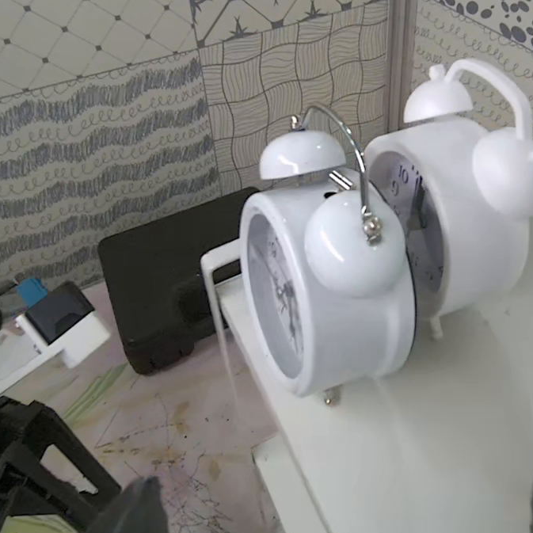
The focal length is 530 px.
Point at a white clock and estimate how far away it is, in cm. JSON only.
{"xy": [459, 177], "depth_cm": 22.1}
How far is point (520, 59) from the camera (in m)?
0.684
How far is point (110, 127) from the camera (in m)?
0.682
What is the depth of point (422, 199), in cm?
24.9
